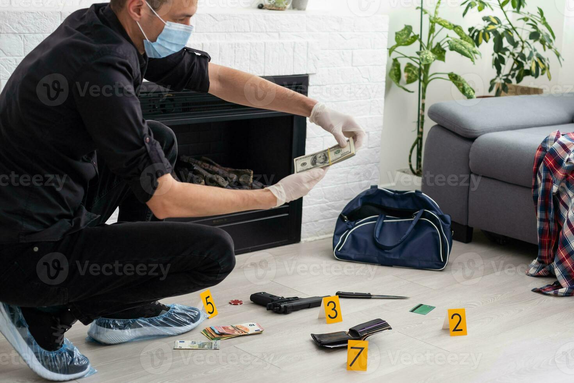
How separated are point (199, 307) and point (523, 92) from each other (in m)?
2.53

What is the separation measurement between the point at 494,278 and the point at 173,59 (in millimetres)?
1504

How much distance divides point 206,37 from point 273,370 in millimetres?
1335

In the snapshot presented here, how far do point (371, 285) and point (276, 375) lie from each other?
0.80 m

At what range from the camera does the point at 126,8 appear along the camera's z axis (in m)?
1.52

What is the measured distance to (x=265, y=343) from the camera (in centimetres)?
199

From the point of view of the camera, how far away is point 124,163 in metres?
1.43

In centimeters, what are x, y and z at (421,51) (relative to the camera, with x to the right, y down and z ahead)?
(65, -67, 326)

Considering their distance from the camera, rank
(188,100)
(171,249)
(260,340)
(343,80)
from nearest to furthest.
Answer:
(171,249) → (260,340) → (188,100) → (343,80)

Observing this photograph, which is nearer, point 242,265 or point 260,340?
point 260,340

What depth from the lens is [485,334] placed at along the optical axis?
6.81 ft

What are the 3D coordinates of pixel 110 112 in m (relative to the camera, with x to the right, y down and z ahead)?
(-0.36, -0.16, 1.40)

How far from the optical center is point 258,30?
271 centimetres

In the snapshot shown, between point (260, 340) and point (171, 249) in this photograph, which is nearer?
point (171, 249)

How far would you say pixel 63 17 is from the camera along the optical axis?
2.28 meters

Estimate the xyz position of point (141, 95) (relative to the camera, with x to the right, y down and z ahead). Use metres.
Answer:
(-0.52, -0.34, 2.43)

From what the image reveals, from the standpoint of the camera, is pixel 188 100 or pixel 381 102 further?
pixel 381 102

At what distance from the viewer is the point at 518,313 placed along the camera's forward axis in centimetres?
226

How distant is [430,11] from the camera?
3.64 meters

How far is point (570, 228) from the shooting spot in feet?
7.97

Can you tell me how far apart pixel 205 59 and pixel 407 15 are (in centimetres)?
188

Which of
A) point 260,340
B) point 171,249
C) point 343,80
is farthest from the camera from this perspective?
point 343,80

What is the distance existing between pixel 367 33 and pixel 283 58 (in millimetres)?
488
